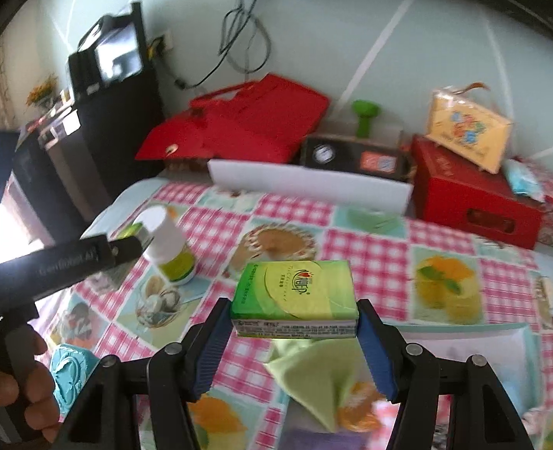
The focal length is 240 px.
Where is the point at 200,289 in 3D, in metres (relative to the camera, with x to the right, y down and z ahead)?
(-0.100, 0.083, 0.293)

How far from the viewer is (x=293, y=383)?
0.163m

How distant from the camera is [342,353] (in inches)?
7.08

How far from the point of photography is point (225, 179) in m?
0.501

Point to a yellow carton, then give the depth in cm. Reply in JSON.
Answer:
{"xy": [468, 129], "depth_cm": 36.4}

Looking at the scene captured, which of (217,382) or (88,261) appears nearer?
(88,261)

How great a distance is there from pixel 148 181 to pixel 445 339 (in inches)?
25.57

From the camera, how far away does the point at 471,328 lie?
17.5 cm

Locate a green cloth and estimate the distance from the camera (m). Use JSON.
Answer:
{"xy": [318, 384], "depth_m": 0.167}

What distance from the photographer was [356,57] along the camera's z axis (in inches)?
19.04

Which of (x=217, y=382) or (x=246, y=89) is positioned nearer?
(x=217, y=382)

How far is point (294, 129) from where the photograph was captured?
432mm

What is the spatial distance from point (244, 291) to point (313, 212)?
0.263 m

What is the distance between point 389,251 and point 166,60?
0.921m

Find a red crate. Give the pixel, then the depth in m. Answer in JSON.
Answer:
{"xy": [476, 203], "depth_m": 0.341}

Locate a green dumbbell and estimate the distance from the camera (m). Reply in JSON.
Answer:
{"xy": [366, 116], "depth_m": 0.534}

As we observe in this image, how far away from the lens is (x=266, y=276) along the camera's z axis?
0.131m

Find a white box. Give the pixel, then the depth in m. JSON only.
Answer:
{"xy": [310, 183], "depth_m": 0.424}

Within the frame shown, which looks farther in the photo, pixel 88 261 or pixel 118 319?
pixel 118 319

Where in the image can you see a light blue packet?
(69, 373)

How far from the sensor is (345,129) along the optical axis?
24.30 inches

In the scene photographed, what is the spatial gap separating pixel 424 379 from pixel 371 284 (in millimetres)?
231

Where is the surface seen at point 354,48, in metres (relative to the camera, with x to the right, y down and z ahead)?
(0.191, -0.464, 0.468)
